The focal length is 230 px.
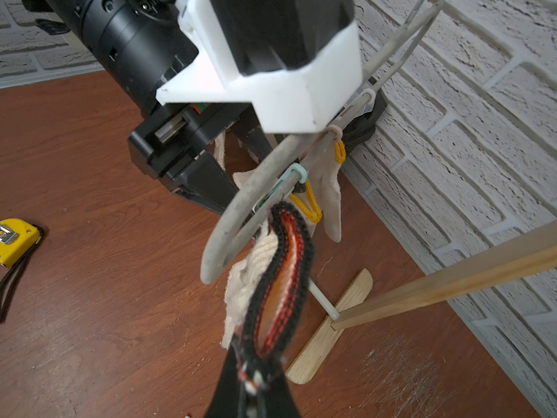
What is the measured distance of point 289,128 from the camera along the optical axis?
0.076 meters

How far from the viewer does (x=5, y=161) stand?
35.4 centimetres

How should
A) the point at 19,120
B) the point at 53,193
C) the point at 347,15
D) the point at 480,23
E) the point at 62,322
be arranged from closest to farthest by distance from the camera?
the point at 347,15 → the point at 62,322 → the point at 480,23 → the point at 53,193 → the point at 19,120

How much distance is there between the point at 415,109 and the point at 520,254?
0.323 metres

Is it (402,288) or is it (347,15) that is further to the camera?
(402,288)

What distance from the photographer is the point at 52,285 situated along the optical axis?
0.307 m

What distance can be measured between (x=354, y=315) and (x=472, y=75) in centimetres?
35.2

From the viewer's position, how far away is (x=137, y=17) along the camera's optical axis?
0.384ft

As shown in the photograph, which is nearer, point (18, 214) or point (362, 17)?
point (18, 214)

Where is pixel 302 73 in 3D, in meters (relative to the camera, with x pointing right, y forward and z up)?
(0.006, 0.063, 0.034)

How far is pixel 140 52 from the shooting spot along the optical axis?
0.385ft

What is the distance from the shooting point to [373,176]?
535mm

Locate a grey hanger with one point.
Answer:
[239, 206]

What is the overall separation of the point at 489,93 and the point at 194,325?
516 millimetres

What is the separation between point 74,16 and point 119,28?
0.024 m

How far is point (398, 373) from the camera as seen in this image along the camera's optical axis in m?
0.405

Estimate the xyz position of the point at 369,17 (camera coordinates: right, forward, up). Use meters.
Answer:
(0.153, 0.414, 0.305)

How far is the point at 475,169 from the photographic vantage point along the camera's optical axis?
400 millimetres
